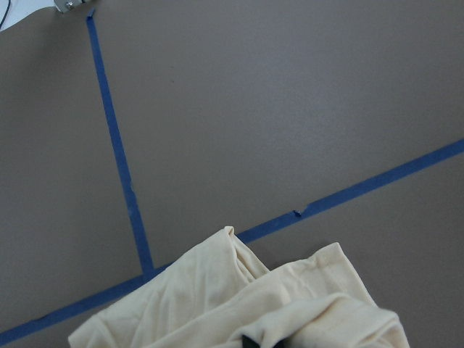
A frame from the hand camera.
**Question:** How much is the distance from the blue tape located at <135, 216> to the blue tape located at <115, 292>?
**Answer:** 62 millimeters.

